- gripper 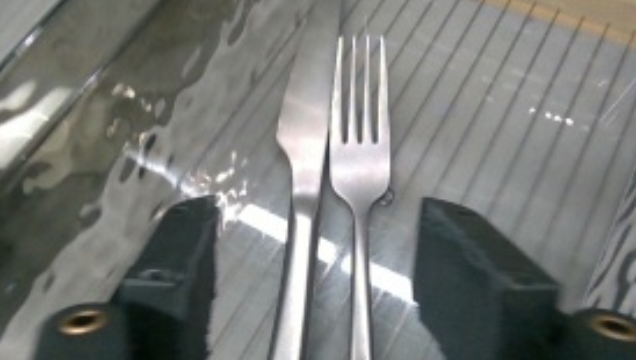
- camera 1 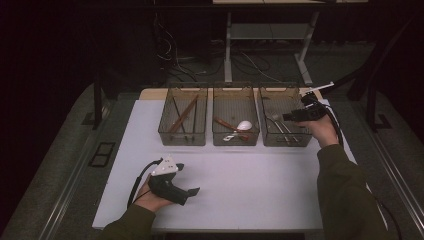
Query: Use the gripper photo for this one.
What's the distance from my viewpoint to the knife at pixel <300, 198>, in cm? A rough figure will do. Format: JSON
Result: {"value_cm": 19}
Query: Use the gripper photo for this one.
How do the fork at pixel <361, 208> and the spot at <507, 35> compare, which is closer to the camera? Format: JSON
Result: {"value": "fork at pixel <361, 208>"}
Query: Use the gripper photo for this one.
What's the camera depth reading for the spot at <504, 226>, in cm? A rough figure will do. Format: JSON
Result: {"value_cm": 19}
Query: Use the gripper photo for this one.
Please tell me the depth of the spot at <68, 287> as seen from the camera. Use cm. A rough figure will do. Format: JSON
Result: {"value_cm": 17}
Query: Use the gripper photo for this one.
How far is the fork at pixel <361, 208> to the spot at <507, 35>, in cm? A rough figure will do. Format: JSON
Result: {"value_cm": 10}
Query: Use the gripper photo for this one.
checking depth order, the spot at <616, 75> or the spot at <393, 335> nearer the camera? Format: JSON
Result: {"value": "spot at <393, 335>"}
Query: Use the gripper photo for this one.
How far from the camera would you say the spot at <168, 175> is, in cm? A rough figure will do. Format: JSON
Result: {"value_cm": 19}
